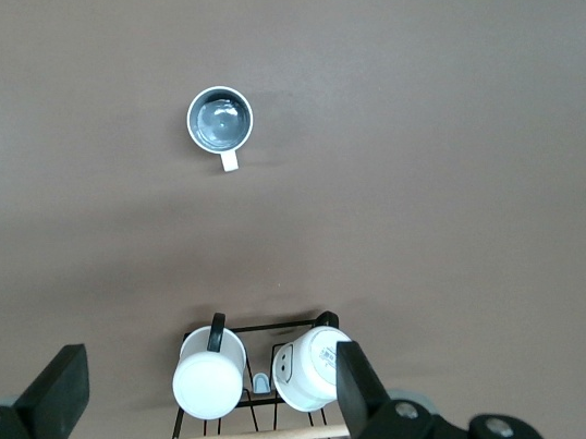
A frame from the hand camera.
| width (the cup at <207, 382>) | 8 centimeters |
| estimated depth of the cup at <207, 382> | 51 centimeters |
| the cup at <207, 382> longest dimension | 13 centimeters |
